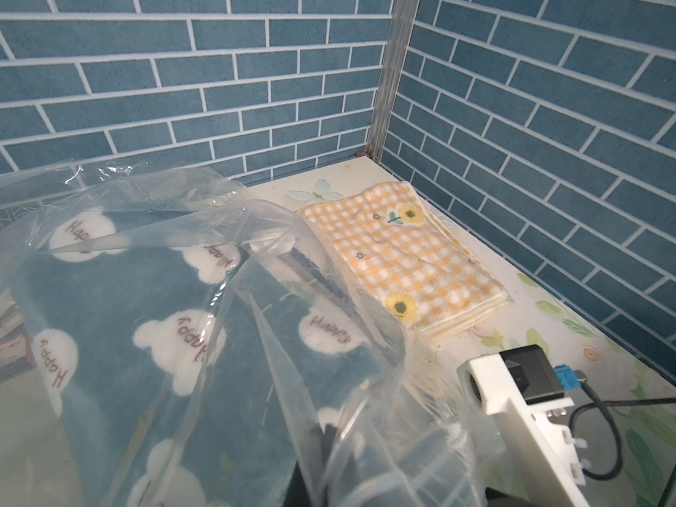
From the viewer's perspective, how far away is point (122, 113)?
16.36 inches

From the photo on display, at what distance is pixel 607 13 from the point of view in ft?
1.314

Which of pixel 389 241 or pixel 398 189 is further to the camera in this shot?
pixel 398 189

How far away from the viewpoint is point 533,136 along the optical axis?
499 millimetres

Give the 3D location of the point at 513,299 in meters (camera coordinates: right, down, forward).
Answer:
(0.286, 0.073, 0.478)

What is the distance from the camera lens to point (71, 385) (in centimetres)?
20.0

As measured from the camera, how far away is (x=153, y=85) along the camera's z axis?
0.421 meters

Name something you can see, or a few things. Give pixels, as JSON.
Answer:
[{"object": "blue blanket", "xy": [110, 308]}]

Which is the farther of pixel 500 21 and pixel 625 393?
pixel 500 21

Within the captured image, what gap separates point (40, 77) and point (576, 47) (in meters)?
0.705

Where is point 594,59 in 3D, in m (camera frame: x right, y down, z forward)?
(0.347, -0.245, 0.421)

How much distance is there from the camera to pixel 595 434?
350mm

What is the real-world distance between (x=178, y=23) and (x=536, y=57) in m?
0.528

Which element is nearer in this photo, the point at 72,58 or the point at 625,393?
the point at 72,58

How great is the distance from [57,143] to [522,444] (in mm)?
595

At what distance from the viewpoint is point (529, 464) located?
0.500 ft

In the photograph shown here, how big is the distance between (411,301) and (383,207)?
0.211 meters

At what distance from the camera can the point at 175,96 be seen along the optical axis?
1.461ft
